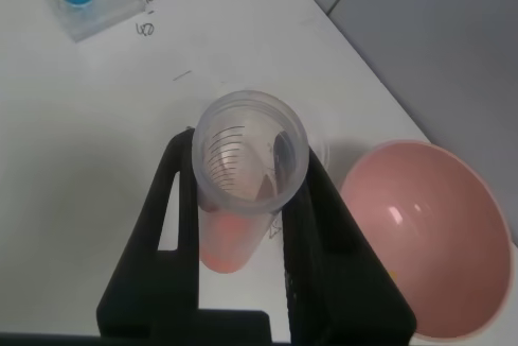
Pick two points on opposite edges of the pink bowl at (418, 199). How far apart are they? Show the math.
Actual size ~ 14.7 cm
Opposite edges: (387, 143), (487, 323)
Size in the image = sqrt((487 - 387)**2 + (323 - 143)**2) = 206 px
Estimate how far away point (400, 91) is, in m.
0.372
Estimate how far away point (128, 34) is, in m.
0.344
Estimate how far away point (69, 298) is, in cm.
26.8
